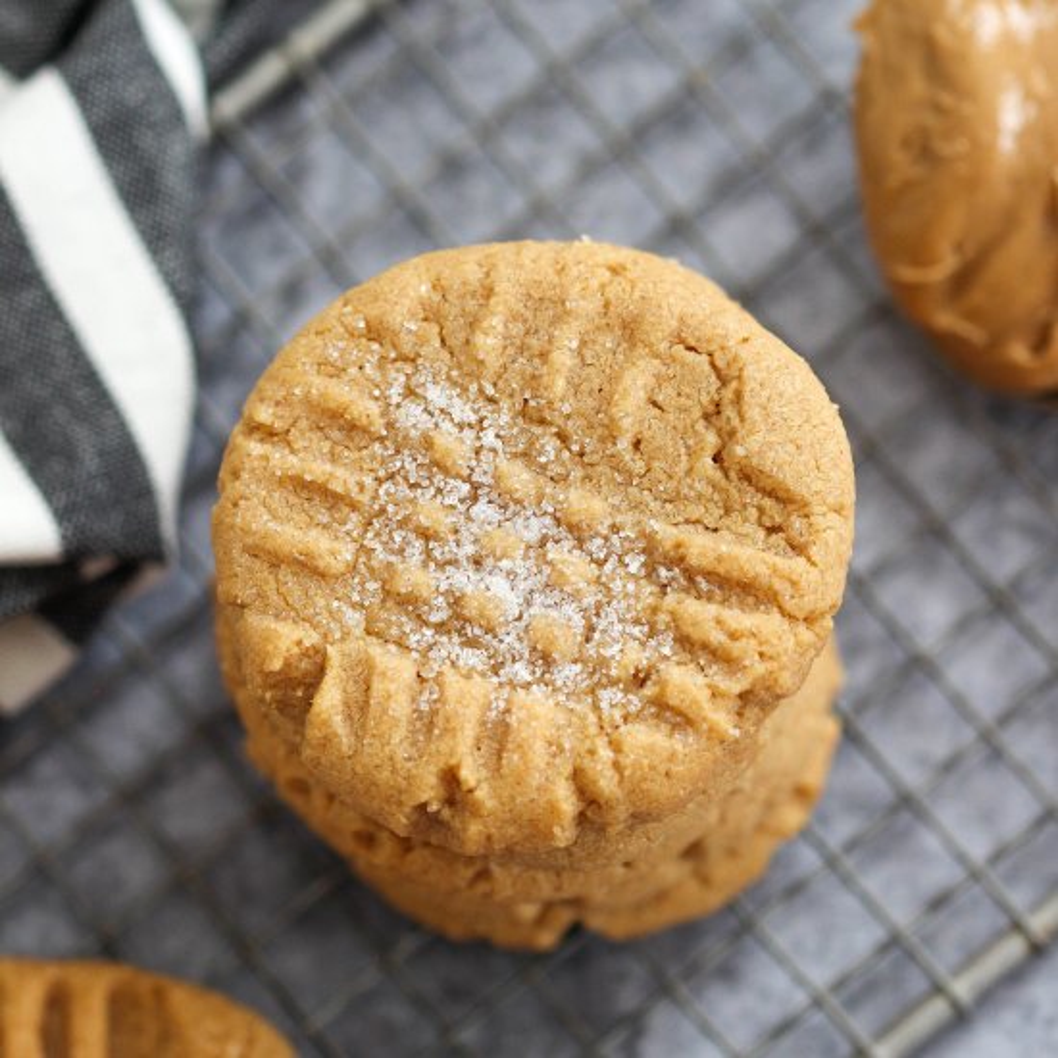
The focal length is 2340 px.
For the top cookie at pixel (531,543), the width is 6.1 cm.
